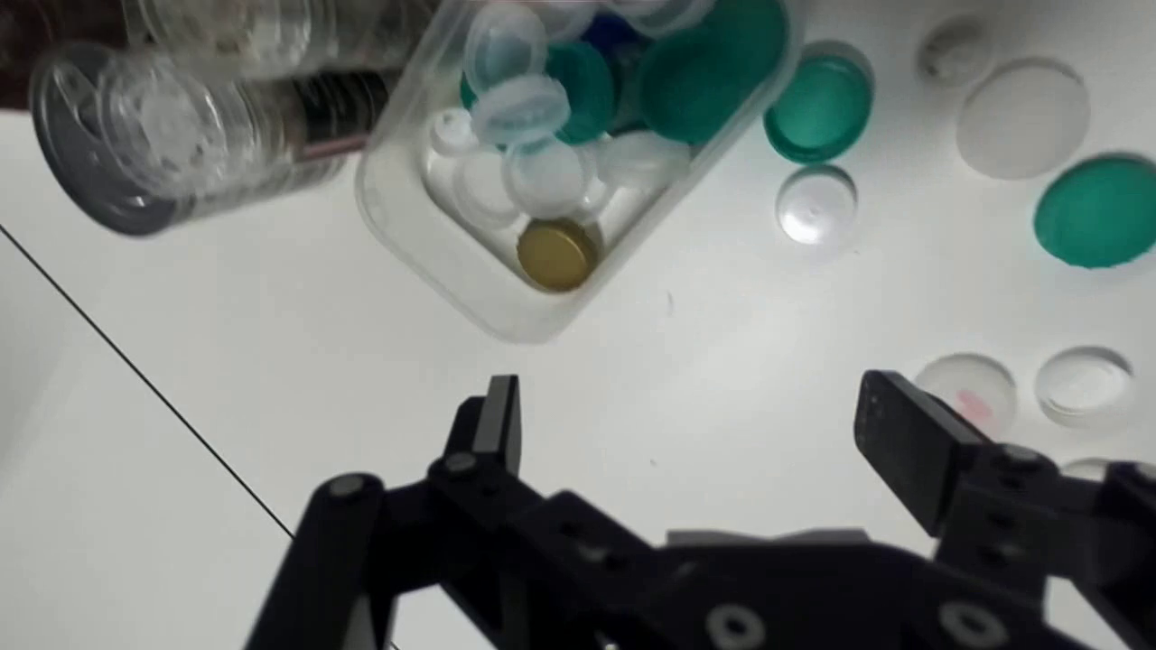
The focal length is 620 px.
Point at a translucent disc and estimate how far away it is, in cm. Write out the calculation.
Pixel: (1023, 118)
Edges: (984, 80), (1064, 161)
Span in the image = √((1064 − 984)² + (161 − 80)²) = 114 px
Real span ≈ 4.2 cm
Distance from the camera = focal length × real span / span in the image = 620 × 4.2 / 114 = 22.8 cm
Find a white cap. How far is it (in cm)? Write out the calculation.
Pixel: (817, 206)
Edges: (809, 245), (823, 164)
Span in the image = √((823 − 809)² + (245 − 164)²) = 82 px
Real span ≈ 3.4 cm
Distance from the camera = focal length × real span / span in the image = 620 × 3.4 / 82 = 25.7 cm
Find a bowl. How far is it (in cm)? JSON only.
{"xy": [442, 257], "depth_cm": 31.6}
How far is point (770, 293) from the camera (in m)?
0.286
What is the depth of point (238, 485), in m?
0.473
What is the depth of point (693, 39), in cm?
22.9
